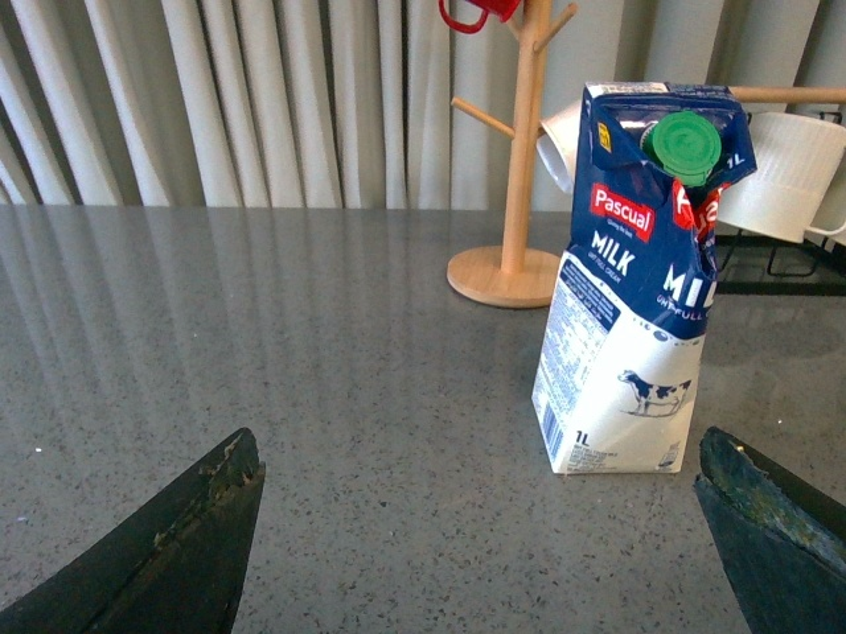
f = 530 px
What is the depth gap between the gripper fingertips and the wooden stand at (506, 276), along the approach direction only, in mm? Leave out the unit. 384
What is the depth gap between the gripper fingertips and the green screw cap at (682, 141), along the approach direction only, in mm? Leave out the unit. 155
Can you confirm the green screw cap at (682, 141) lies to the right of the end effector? Yes.
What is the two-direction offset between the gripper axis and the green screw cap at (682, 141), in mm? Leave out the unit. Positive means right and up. 102, 25
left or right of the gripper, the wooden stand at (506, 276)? right
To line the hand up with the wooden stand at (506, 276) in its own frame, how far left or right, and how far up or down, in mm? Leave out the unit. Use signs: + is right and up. 72, -144
